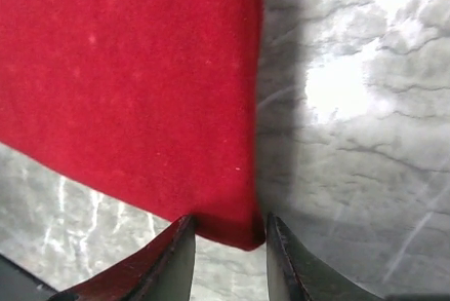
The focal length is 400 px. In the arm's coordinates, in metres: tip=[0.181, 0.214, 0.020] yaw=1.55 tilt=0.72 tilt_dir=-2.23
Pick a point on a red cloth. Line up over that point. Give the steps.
Red cloth: at (97, 51)
Where the gripper would land: (229, 225)
Gap right in the picture ~ -0.051 m
Gap up in the picture ~ 0.059 m
Picture right, in the arm's axes = (cos(yaw), sin(yaw)) = (cos(1.55), sin(1.55)) = (0.021, 1.000)
Picture up, in the arm's axes = (-sin(yaw), cos(yaw)) = (-1.000, 0.021)
Move = gap right * picture right + gap up * picture up = -0.051 * (0.021, 1.000) + 0.059 * (-1.000, 0.021) = (-0.060, -0.050) m
New position = tip + move = (0.181, 0.214) + (-0.060, -0.050) = (0.121, 0.164) m
Distance to move = sqrt((-0.060)**2 + (-0.050)**2) = 0.078 m
Lined up to begin with (within 0.02 m)? 0.078 >= 0.02, so no
